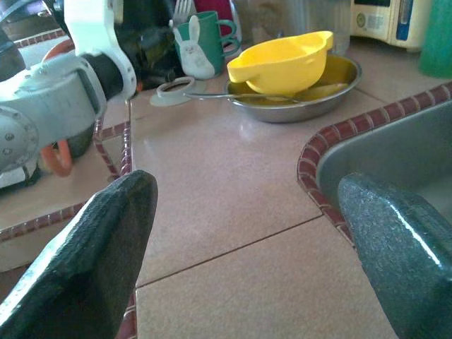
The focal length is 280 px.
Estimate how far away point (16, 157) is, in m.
0.217
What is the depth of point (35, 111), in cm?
22.1
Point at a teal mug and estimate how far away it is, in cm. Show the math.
Position in the image: (200, 42)
Edge pixels: (177, 52), (234, 37)
Size in the image = sqrt((234 - 177)^2 + (52 - 37)^2) = 59 px
Real size: about 9.7 cm
Distance from the camera = focal length * real size / size in the image = 280 * 9.7 / 59 = 46.0 cm
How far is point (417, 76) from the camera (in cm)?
33.9
